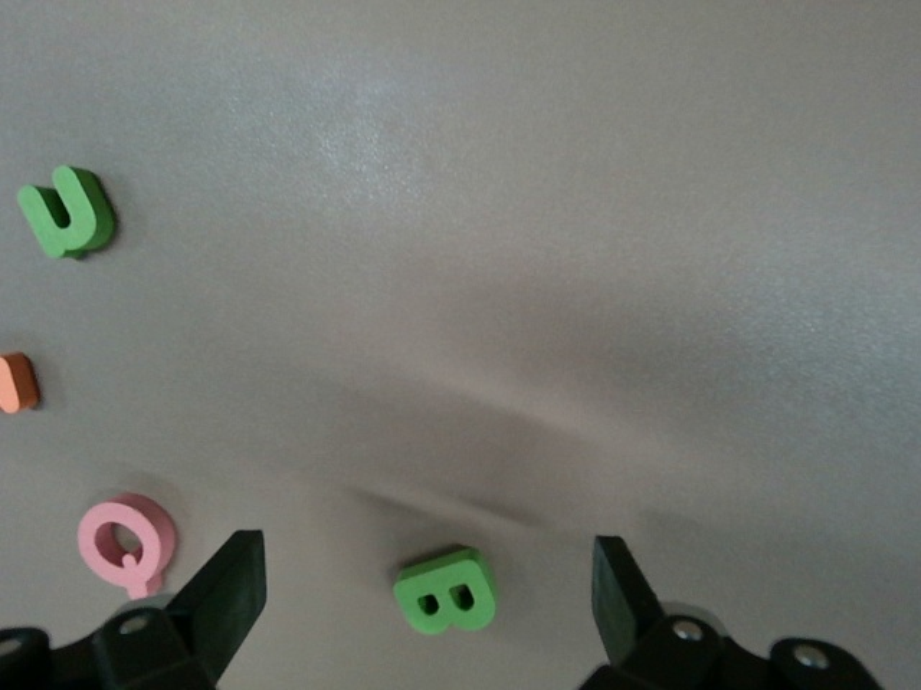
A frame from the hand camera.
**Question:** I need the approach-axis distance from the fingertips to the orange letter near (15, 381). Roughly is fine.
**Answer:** 3cm forward.

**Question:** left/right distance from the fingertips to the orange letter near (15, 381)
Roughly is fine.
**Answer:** I'd say 14cm to the left.

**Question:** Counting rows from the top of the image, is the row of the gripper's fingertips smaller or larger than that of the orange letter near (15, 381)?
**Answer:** The row number is larger for the gripper's fingertips.

